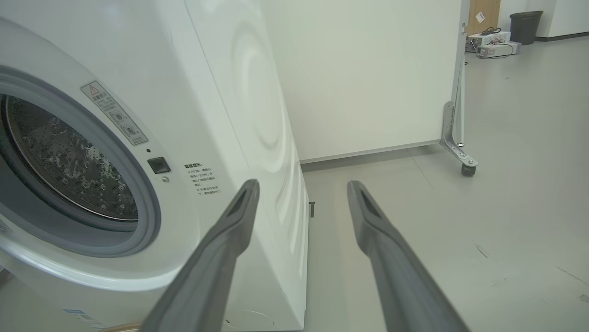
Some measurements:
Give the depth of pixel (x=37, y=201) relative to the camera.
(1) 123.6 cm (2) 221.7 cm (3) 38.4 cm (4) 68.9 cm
(3) 38.4 cm

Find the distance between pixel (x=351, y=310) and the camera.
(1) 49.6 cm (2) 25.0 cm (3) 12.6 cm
(1) 49.6 cm

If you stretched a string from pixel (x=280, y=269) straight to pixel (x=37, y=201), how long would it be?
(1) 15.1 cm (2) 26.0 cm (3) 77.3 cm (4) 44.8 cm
(4) 44.8 cm

